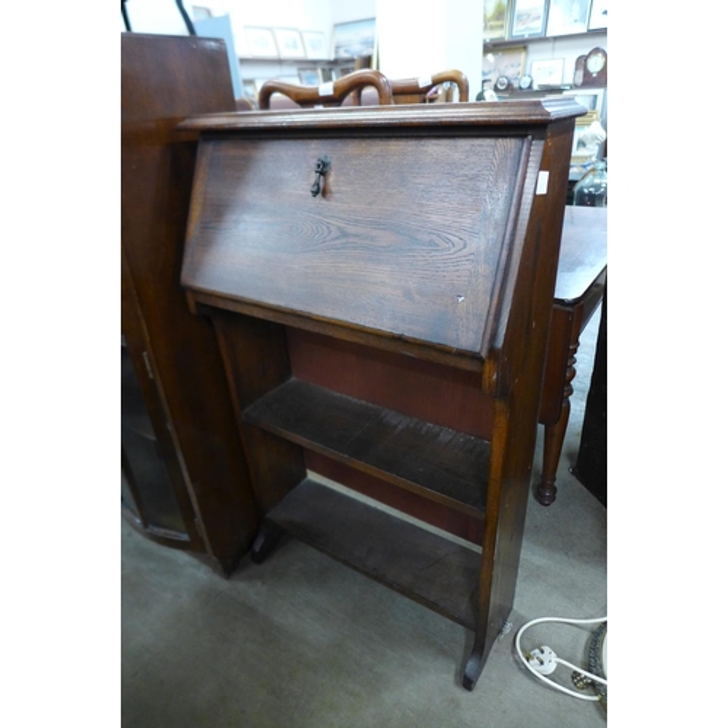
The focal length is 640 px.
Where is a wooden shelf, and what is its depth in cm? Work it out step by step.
Location: (380, 443)
Opposite edges: (261, 399), (485, 481)
Apparent size = √((485 - 261)² + (481 - 399)²) = 239 px
Actual size ≈ 53.2 cm
Depth = focal length × actual size / apparent size = 640 × 53.2 / 239 = 142.5 cm
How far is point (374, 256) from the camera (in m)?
1.067
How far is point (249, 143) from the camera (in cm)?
122.9
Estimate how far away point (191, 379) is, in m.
1.457
